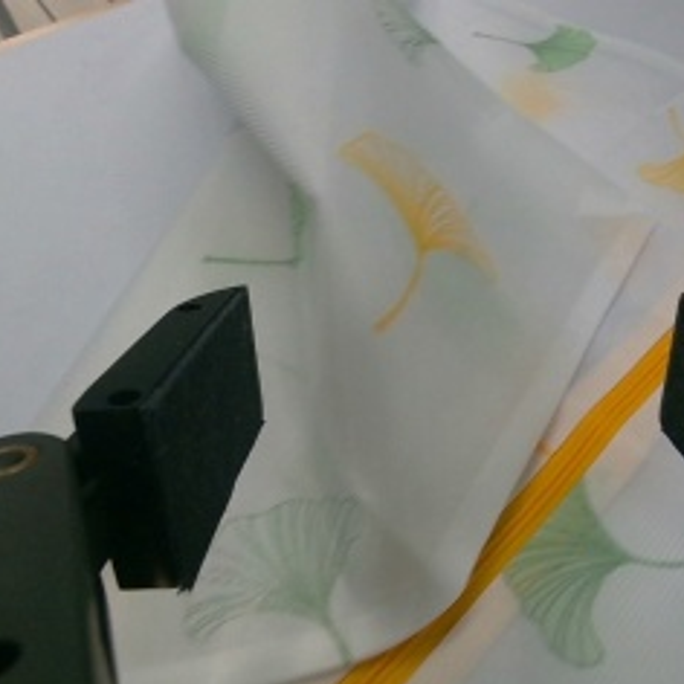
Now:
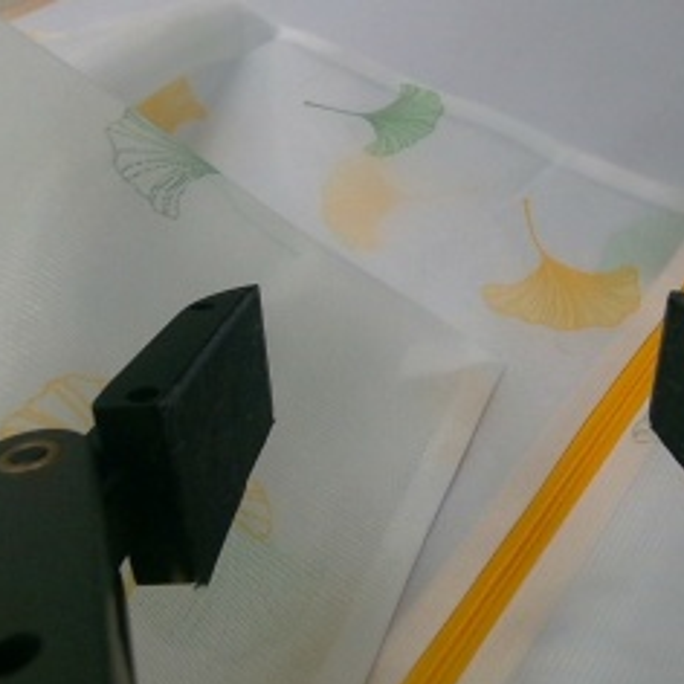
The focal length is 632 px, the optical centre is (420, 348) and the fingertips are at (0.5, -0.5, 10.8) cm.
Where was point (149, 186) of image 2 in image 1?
[401, 40]
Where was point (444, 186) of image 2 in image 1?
[599, 97]
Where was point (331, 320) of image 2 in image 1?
[517, 170]
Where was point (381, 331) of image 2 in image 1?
[556, 185]
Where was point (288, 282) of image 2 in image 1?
[485, 137]
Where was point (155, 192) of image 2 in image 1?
[405, 45]
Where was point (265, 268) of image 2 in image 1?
[473, 121]
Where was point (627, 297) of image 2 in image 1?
out of view
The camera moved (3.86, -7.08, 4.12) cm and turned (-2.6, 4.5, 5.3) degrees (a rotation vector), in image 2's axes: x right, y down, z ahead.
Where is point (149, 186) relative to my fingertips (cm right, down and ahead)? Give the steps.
Same point in image 1: (401, 40)
Lens distortion: small
Corrected for the turn = (401, 40) rotated by (2.6, -4.5, -5.3) degrees = (319, 7)
Disparity in y = 7 − 186 = -179 px
Pixels from centre = 7 − 348 = -341 px
Depth = (focal length × move down − pixels from centre × move ahead) ÷ disparity = (632 × (-7.08) − (-341) × 4.12) ÷ (-179) = (-4474.56 − (-1404.92)) ÷ (-179) = -3069.64 ÷ (-179) = 17.1 cm
Right of the camera = (x − centre x) × depth ÷ focal length = (149 − 420) × 17.1 ÷ 632 = -7.3 cm
Down from the camera = (y − centre y) × depth ÷ focal length = (186 − 348) × 17.1 ÷ 632 = -4.4 cm
From the fingertips = (right, down, depth) − fingertips = (-7.3, -4.4, 17.1) − (0.5, -0.5, 10.8) = (-7.8, -3.9, 6.3) cm
Between the fingers? no
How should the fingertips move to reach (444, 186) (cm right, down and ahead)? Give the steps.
Same point in image 1: (599, 97)
Lens distortion: small
Corrected for the turn = (599, 97) rotated by (2.6, -4.5, -5.3) degrees = (524, 55)
Disparity in y = 55 − 186 = -131 px
Pixels from centre = 55 − 348 = -293 px
Depth = (focal length × move down − pixels from centre × move ahead) ÷ disparity = (632 × (-7.08) − (-293) × 4.12) ÷ (-131) = (-4474.56 − (-1207.16)) ÷ (-131) = -3267.4 ÷ (-131) = 24.9 cm
Right of the camera = (x − centre x) × depth ÷ focal length = (444 − 420) × 24.9 ÷ 632 = 0.9 cm
Down from the camera = (y − centre y) × depth ÷ focal length = (186 − 348) × 24.9 ÷ 632 = -6.4 cm
From the fingertips = (right, down, depth) − fingertips = (0.9, -6.4, 24.9) − (0.5, -0.5, 10.8) = (0.4, -5.9, 14.1) cm
Between the fingers? no
